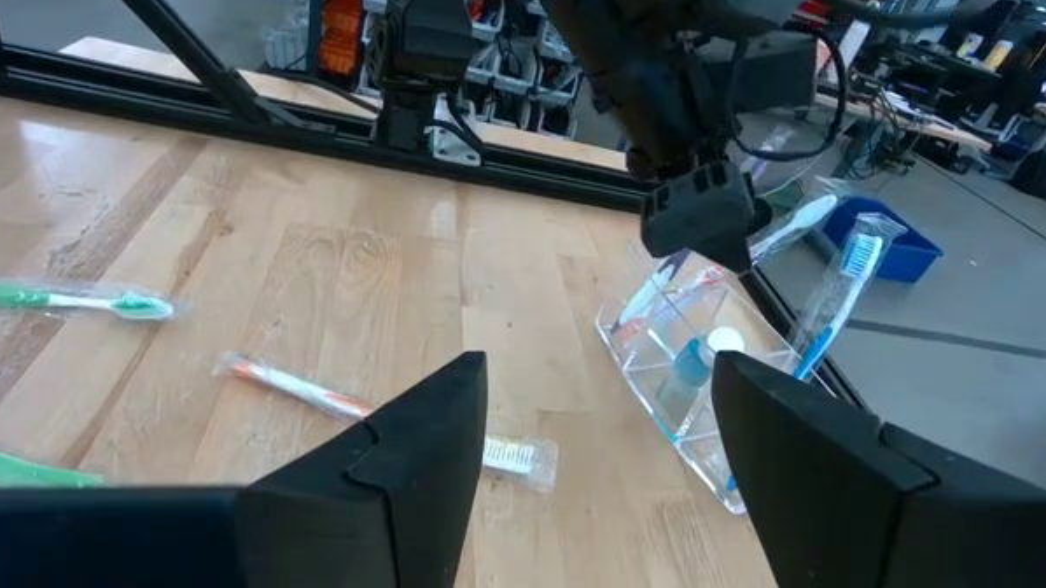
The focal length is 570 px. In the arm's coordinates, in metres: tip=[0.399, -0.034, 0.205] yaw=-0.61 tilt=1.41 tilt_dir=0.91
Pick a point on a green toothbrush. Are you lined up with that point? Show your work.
Green toothbrush: pixel (4, 296)
Spot straight below the gripper: below the image
Error right in the image ≈ -0.284 m
Error up in the image ≈ 0.186 m
Image right, in the arm's axes = (cos(yaw), sin(yaw)) = (cos(-0.61), sin(-0.61)) = (0.820, -0.573)
Image up, in the arm's axes = (-sin(yaw), cos(yaw)) = (0.573, 0.820)
Move = error right · image right + error up · image up = -0.284 · (0.820, -0.573) + 0.186 · (0.573, 0.820) = (-0.126, 0.315) m
Target = tip + move = (0.399, -0.034) + (-0.126, 0.315) = (0.273, 0.281) m
Length of the move = √((-0.126)² + 0.315²) = 0.339 m
Lined up (within 0.02 m)? 0.339 ≥ 0.02, so no
